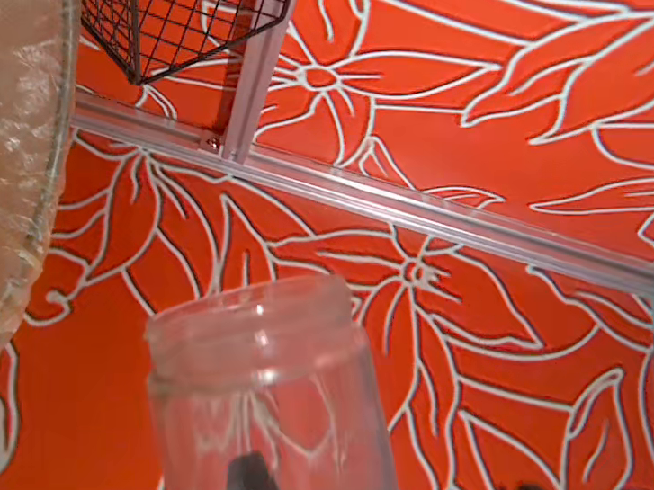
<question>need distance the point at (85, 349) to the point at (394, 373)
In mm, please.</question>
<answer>around 351 millimeters</answer>
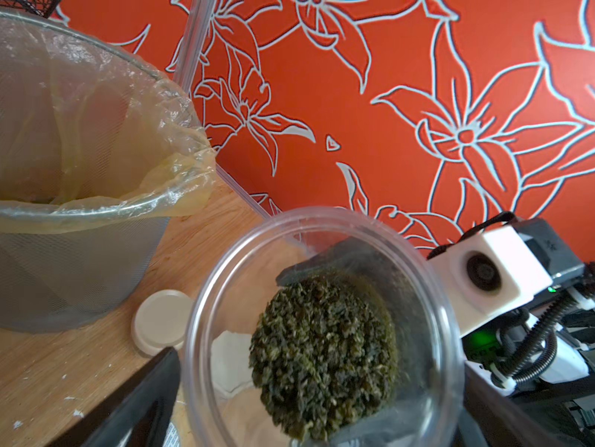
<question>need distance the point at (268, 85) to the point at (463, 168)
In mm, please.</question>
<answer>around 490 millimeters</answer>
